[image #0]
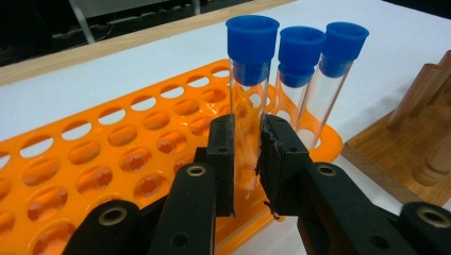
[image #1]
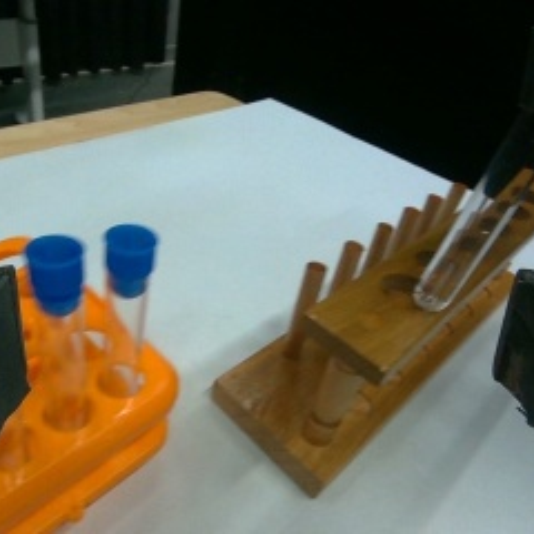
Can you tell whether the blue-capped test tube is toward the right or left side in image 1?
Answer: left
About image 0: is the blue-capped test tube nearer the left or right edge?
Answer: right
